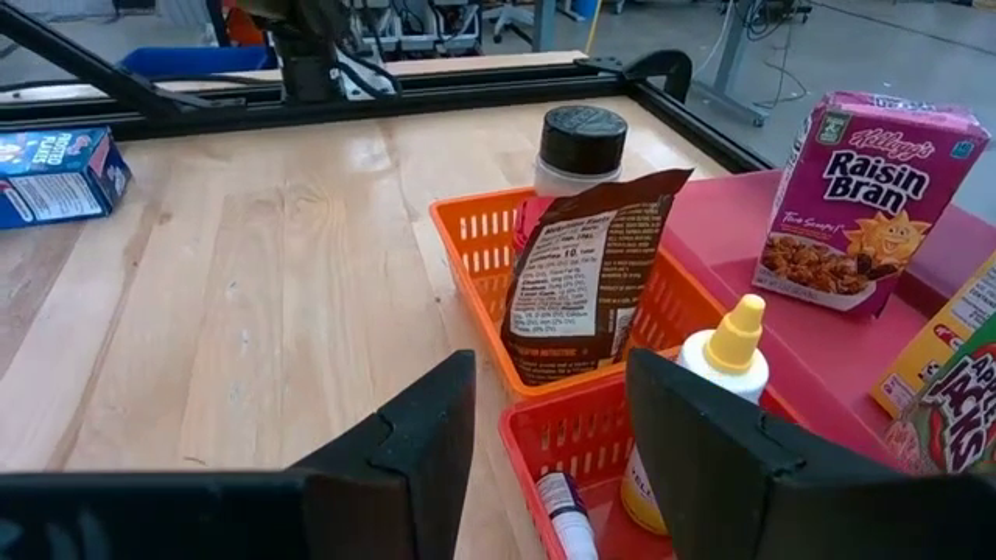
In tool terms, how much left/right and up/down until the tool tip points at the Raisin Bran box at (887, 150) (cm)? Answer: 18.9 cm right and 2.9 cm up, roughly.
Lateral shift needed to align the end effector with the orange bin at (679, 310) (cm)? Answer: Something like 8.2 cm right.
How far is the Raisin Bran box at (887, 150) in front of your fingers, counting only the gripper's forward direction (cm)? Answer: About 16.9 cm.
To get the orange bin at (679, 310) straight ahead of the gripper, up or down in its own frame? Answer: Move the gripper down.
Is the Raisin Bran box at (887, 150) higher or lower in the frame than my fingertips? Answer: In the frame, the Raisin Bran box at (887, 150) appears higher than the fingertips.
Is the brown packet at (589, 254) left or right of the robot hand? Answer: Right, no doubt.
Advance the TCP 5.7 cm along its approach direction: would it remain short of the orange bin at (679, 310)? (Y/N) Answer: Y
